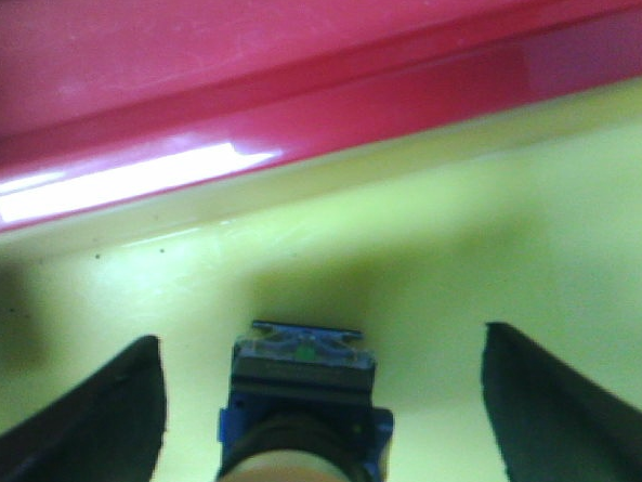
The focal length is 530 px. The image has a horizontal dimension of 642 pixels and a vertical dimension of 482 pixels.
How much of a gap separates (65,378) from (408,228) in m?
0.112

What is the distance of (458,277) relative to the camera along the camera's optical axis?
0.510 feet

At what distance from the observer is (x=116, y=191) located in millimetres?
121

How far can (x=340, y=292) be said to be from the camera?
6.17 inches

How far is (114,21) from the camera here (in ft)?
0.467

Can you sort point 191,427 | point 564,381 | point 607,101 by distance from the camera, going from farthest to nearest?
1. point 191,427
2. point 607,101
3. point 564,381

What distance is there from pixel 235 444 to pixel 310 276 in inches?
2.13

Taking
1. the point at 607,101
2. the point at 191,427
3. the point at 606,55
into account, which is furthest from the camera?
the point at 191,427

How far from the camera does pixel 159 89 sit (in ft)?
0.476

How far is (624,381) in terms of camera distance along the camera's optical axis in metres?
0.161

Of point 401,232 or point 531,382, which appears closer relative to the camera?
point 531,382

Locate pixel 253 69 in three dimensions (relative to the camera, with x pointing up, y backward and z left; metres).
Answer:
(0.046, -0.144, 0.018)

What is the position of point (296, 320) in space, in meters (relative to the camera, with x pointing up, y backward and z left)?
(-0.023, -0.159, 0.007)

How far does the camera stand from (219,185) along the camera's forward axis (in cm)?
12.3

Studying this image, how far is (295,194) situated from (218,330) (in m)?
0.048

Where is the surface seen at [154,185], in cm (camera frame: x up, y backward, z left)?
(1.3, -12.1, 3.8)

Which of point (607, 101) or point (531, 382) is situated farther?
point (607, 101)

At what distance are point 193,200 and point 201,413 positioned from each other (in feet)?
0.225

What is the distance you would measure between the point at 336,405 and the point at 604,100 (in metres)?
0.100

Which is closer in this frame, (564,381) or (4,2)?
(564,381)

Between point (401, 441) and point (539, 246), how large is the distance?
0.072 meters

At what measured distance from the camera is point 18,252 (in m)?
0.148

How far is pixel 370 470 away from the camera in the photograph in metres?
0.122
